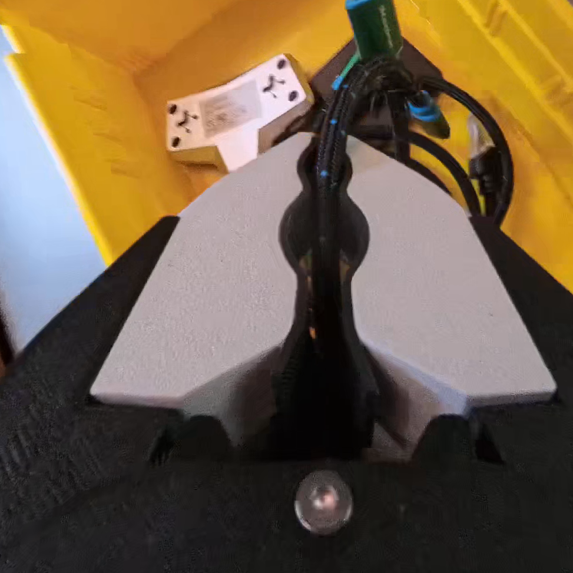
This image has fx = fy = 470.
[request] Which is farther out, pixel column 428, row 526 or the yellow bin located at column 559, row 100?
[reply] The yellow bin located at column 559, row 100
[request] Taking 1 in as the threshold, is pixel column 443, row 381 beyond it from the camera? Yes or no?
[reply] Yes
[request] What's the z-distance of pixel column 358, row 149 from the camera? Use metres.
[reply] 0.110 m
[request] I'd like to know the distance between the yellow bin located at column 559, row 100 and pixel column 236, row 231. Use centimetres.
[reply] 18.0 cm
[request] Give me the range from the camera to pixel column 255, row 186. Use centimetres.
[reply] 10.2 cm
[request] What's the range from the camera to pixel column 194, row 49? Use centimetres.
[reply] 29.8 cm
